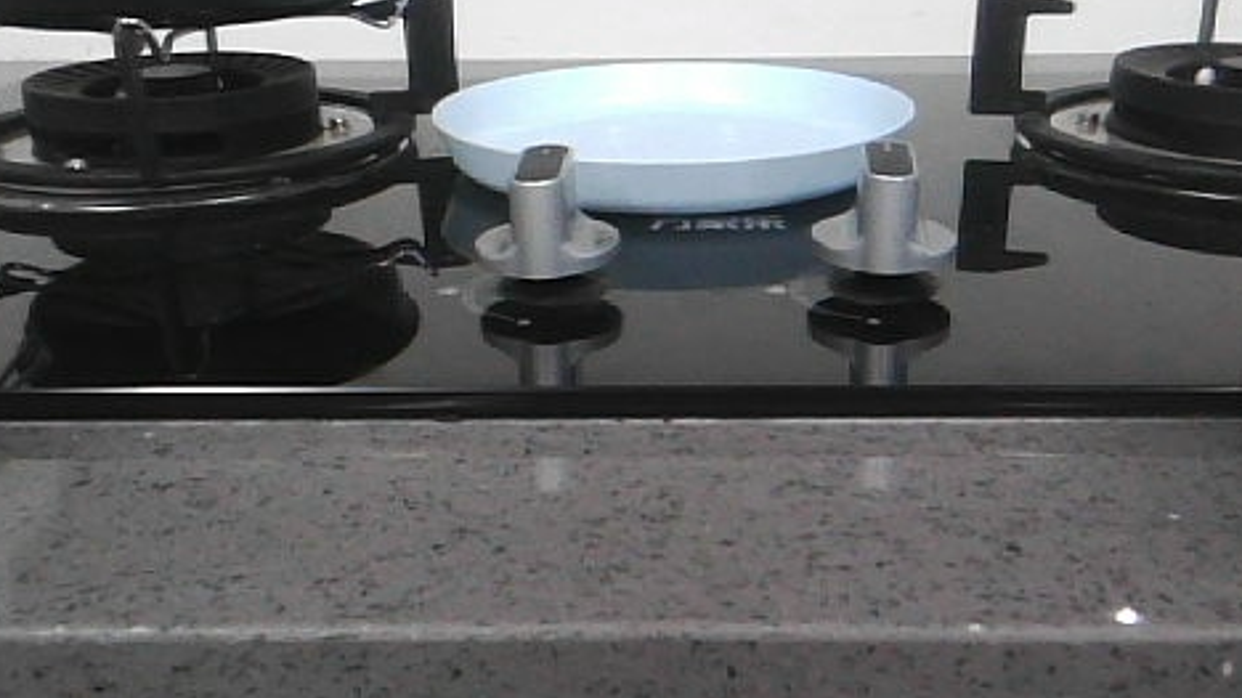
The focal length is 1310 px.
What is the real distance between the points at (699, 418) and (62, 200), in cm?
27.7
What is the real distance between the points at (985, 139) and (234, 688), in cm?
65.6
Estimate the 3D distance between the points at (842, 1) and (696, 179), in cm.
39.3
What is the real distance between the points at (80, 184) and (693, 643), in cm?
33.2
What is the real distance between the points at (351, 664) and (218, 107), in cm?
31.3
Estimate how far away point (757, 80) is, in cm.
57.8
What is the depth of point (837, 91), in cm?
55.4
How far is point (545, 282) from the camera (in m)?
0.362
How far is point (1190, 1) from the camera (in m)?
0.769
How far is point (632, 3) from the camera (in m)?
0.777
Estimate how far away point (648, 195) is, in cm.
42.8
